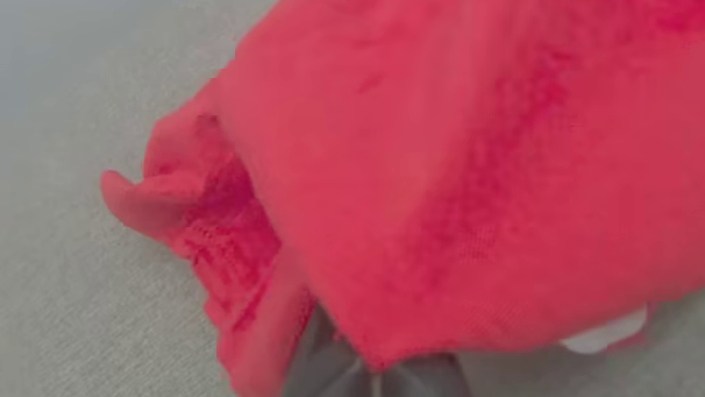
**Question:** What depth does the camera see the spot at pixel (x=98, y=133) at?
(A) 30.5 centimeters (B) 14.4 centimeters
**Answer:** A

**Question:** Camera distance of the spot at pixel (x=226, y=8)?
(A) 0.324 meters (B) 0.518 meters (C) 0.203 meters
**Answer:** A

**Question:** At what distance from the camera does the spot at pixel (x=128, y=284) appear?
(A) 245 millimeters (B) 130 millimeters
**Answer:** A

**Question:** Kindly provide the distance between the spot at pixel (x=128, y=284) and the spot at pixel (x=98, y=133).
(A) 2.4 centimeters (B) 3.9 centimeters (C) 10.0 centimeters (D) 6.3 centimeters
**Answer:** C

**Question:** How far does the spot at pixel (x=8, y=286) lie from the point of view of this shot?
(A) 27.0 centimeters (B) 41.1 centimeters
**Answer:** A

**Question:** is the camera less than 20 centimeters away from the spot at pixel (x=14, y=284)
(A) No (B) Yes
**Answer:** A

